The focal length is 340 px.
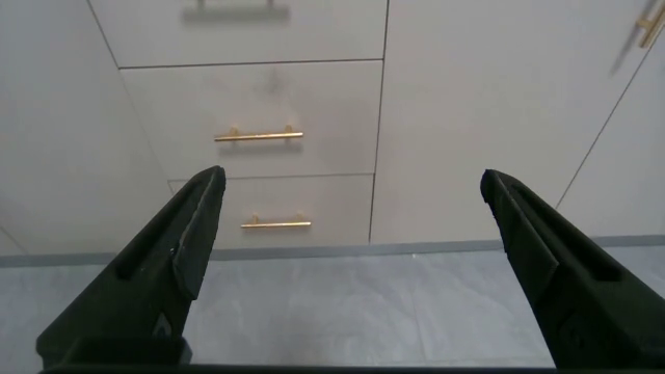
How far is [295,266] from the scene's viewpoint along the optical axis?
0.891 meters

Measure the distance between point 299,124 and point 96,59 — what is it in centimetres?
33.1

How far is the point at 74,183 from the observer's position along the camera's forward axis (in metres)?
0.692

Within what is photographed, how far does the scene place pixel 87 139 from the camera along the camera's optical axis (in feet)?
2.042

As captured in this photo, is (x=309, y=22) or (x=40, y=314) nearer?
(x=309, y=22)

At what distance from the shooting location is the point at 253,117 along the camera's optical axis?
0.602 m

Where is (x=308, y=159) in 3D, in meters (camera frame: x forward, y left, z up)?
(0.669, 0.044, 0.051)

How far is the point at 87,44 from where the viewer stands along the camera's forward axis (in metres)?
0.510

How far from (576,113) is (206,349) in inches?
35.12

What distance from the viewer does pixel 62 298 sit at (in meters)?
0.789

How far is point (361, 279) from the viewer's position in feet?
2.843

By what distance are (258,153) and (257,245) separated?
10.86 inches

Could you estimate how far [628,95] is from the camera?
1.941ft

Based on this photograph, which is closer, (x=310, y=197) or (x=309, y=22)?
(x=309, y=22)

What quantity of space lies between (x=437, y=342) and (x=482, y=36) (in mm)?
632

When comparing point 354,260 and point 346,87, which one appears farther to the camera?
point 354,260

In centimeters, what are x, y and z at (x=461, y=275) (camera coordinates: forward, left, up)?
(86.1, -33.2, -22.9)

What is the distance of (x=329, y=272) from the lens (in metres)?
0.878

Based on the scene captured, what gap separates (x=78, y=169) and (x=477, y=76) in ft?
2.499

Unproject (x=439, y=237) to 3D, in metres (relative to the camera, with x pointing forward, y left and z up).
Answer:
(0.837, -0.266, -0.127)

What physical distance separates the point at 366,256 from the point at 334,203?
0.237 m
